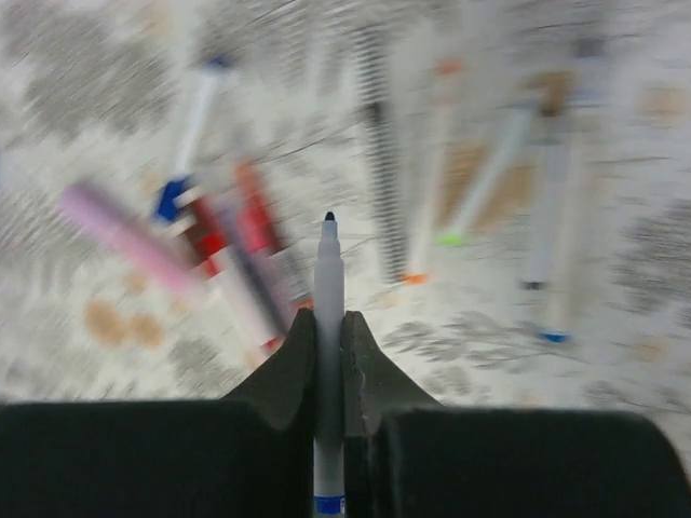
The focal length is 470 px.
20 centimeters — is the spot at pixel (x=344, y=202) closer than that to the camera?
No.
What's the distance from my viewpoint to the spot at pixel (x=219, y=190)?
27.9 centimeters.
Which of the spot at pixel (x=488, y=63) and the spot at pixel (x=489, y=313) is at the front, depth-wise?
The spot at pixel (x=488, y=63).
